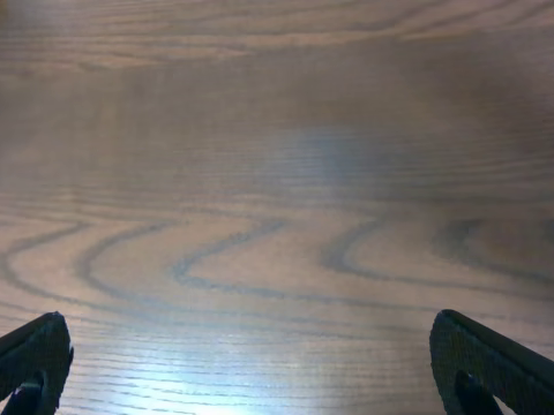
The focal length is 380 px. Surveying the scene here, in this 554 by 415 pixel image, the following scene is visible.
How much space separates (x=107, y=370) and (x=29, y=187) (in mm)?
209

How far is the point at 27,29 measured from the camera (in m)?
0.431

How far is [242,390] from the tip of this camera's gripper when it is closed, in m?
0.237

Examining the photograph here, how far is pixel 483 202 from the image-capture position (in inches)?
12.65

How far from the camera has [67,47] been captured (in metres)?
0.416

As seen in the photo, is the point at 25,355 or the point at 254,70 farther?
the point at 254,70

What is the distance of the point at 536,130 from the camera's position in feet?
1.090

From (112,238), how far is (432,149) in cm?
30.4

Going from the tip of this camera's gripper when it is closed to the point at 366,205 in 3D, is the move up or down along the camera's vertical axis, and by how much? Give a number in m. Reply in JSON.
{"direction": "up", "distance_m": 0.036}

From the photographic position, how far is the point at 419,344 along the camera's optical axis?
0.978 feet

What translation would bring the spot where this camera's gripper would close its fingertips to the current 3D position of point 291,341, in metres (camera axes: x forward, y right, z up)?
(0.213, 0.020, -0.075)

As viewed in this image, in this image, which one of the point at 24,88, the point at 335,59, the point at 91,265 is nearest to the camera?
the point at 91,265

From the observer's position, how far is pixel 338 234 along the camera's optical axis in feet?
1.071

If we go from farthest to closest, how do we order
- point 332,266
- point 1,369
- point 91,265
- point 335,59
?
1. point 335,59
2. point 91,265
3. point 332,266
4. point 1,369

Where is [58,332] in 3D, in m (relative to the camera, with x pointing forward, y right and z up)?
(0.087, -0.054, -0.031)

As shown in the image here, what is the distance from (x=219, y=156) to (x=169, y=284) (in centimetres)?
12.9

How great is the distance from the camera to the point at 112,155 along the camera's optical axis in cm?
37.2

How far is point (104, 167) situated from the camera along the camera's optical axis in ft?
1.210

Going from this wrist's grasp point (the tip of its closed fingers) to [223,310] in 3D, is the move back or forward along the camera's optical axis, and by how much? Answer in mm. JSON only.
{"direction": "forward", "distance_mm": 225}

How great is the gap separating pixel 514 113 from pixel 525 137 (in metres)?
0.024

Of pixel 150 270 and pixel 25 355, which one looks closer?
pixel 25 355

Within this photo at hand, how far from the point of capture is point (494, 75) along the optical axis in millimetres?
349

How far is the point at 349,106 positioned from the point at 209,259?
0.192m

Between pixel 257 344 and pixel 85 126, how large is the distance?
0.286 meters

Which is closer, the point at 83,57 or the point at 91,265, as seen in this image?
the point at 91,265

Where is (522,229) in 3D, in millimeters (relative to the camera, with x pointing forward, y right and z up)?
(312, 193, -18)

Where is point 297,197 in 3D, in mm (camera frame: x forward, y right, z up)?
(339, 17, 9)
